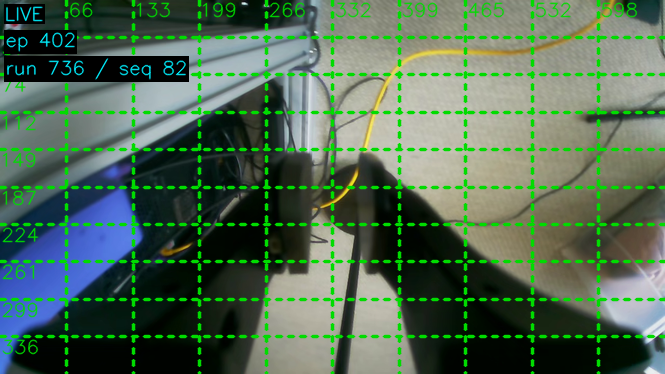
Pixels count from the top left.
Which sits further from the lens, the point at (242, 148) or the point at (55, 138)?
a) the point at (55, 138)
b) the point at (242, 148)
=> b) the point at (242, 148)
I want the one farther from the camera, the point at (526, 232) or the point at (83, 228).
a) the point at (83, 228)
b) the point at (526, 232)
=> b) the point at (526, 232)
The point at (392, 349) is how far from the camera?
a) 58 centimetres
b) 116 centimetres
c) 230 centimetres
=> b) 116 centimetres
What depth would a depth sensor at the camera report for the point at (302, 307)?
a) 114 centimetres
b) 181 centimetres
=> a) 114 centimetres
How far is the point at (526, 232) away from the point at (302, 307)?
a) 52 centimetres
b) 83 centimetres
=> b) 83 centimetres
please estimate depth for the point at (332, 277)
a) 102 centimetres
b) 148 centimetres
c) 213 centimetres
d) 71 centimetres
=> a) 102 centimetres
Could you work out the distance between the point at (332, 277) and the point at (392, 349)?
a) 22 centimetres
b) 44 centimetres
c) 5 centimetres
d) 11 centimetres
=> b) 44 centimetres
